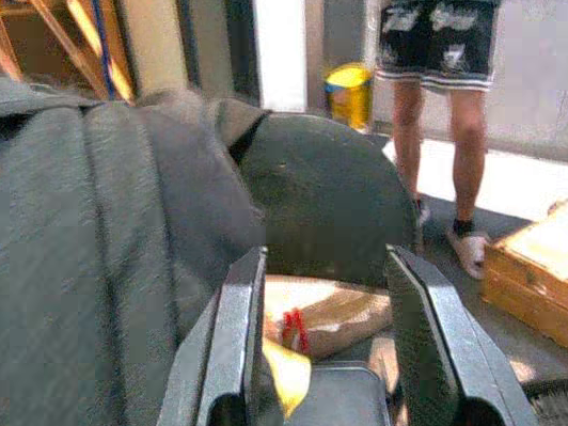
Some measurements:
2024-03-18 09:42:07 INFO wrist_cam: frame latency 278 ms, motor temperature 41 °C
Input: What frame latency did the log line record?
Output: 278 ms
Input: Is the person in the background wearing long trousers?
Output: No, the person is wearing shorts.
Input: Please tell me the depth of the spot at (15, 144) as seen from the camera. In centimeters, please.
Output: 16.1 cm.
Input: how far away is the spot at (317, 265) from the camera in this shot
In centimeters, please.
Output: 41.8 cm.
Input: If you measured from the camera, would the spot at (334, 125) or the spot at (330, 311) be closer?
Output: The spot at (334, 125).
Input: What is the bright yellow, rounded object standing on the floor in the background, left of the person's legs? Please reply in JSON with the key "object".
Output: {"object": "bucket"}
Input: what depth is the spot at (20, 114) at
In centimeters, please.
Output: 17.6 cm.
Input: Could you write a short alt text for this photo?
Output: A gripper's two dark jaws reach forward beside a large grey-green fabric item, with a person in black shorts standing in the background.
